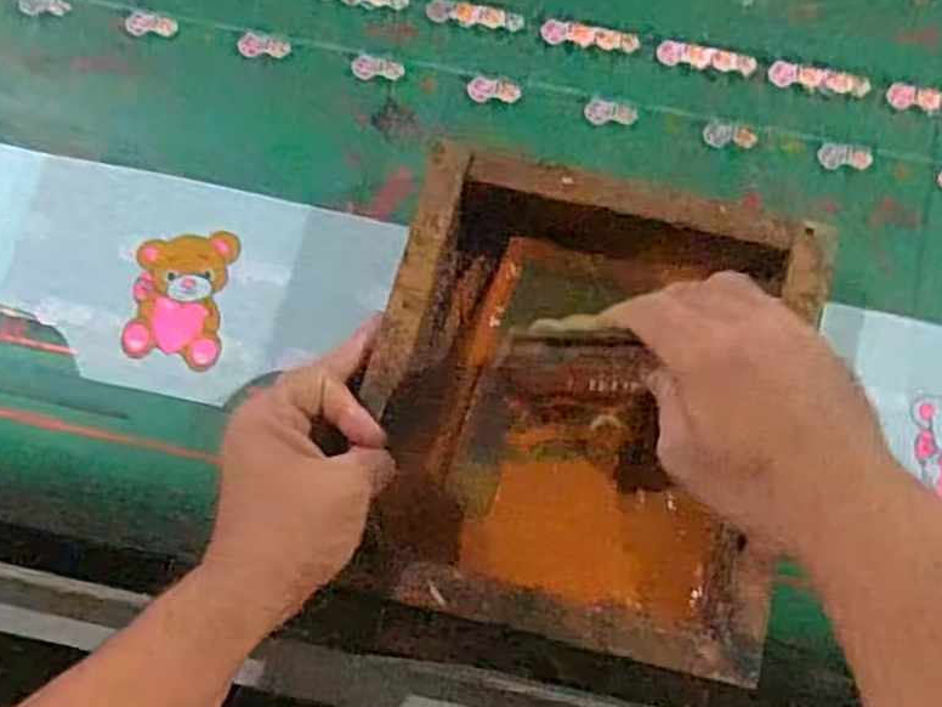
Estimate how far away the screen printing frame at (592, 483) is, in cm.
50.1
